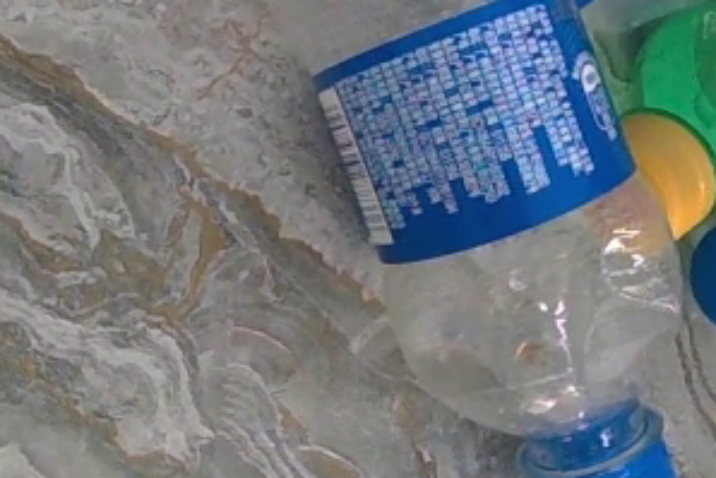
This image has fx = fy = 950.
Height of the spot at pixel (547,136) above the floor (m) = 0.057
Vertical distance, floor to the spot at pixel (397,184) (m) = 0.034
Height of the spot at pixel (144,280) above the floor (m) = 0.000
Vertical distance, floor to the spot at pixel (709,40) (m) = 0.039
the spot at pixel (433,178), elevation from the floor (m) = 0.042
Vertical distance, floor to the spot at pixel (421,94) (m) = 0.045
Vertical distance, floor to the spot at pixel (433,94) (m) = 0.047
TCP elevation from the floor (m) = 0.096
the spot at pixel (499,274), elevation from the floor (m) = 0.046
